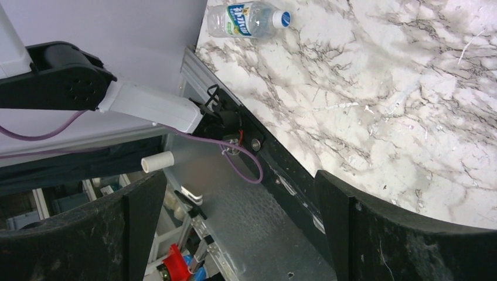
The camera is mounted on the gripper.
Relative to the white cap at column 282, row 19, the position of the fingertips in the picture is lower.
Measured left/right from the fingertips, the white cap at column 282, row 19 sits 66 mm right.
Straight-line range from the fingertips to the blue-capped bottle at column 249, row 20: 399 mm.
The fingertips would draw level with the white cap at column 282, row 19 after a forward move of 364 mm.
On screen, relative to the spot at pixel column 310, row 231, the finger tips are higher.
